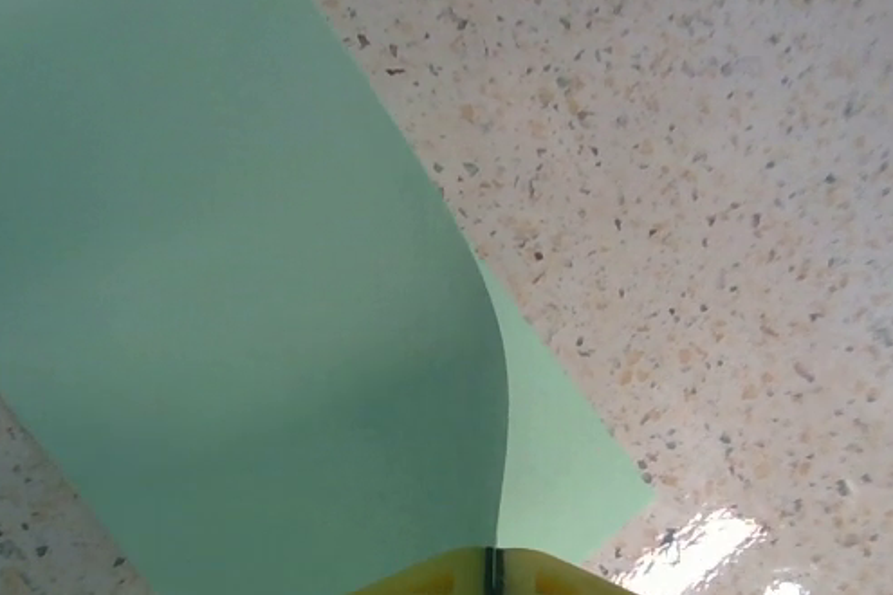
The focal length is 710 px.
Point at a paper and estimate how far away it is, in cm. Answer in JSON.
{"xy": [183, 240], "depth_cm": 14.9}
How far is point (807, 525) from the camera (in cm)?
17.0
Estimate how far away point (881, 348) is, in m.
0.181
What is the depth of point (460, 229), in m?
0.162
